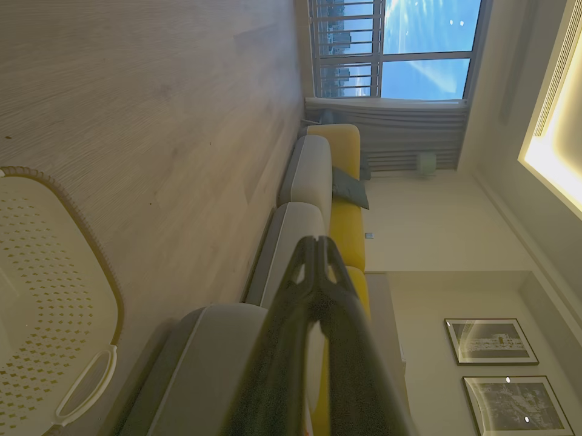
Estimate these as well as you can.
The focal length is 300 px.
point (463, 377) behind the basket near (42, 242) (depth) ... 1.7 m
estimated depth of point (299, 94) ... 3.5 m
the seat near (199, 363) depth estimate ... 0.7 m
